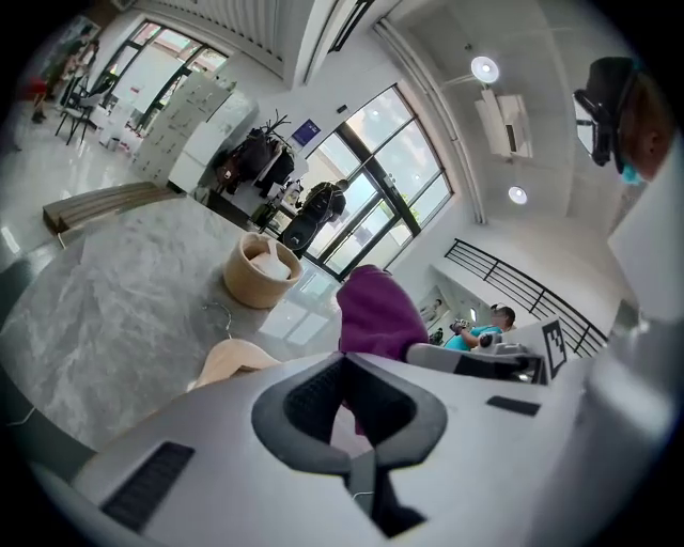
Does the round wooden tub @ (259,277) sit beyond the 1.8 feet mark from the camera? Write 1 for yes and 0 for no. 0
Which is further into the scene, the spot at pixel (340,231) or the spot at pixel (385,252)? spot at pixel (385,252)
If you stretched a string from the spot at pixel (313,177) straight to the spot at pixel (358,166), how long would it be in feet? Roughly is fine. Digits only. 3
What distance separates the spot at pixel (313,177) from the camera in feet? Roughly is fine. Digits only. 10
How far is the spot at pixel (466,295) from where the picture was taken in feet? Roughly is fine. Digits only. 14
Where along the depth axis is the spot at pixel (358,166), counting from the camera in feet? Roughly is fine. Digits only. 10
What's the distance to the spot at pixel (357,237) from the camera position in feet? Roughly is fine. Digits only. 13
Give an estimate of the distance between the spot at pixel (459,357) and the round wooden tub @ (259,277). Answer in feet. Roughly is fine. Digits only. 1
